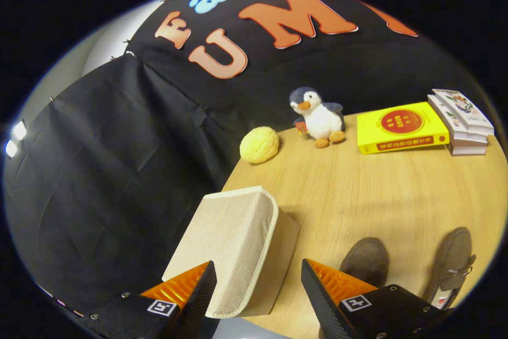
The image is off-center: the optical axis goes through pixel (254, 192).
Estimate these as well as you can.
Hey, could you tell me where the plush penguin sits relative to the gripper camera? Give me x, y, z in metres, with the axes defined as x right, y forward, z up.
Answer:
(0.210, 0.480, 0.264)
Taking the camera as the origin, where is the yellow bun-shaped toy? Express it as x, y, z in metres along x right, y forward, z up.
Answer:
(0.019, 0.624, 0.219)
